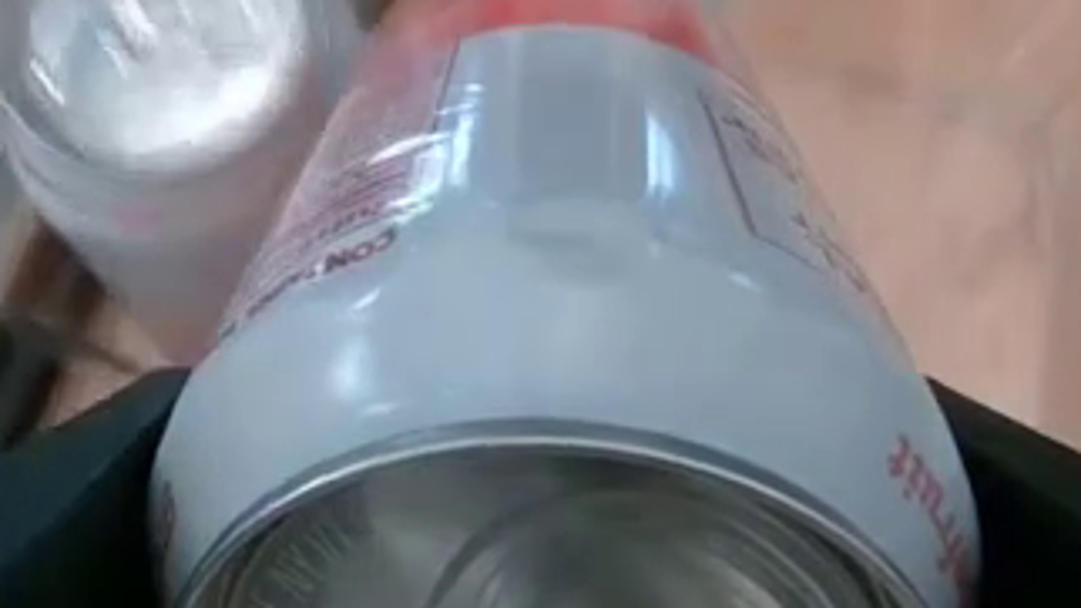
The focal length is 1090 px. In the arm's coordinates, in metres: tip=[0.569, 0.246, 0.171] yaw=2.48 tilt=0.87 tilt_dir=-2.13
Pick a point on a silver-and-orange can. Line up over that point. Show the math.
Silver-and-orange can: at (599, 394)
Going straight down, the gripper lands at: (490, 424)
Offset right in the image: about 0.009 m
Offset up in the image: about -0.011 m (measured parallel to the ground, though from here the point appears above the landing spot)
Image right, in the arm's axes = (cos(yaw), sin(yaw)) = (cos(2.48), sin(2.48)) = (-0.789, 0.614)
Image up, in the arm's axes = (-sin(yaw), cos(yaw)) = (-0.614, -0.789)
Move = offset right * image right + offset up * image up = 0.009 * (-0.789, 0.614) + (-0.011) * (-0.614, -0.789) = (0.000, 0.014) m
New position = tip + move = (0.569, 0.246) + (0.000, 0.014) = (0.569, 0.260) m
Length of the move = sqrt(0.000^2 + 0.014^2) = 0.014 m
Lined up already (within 0.02 m)? 0.014 < 0.02, so yes
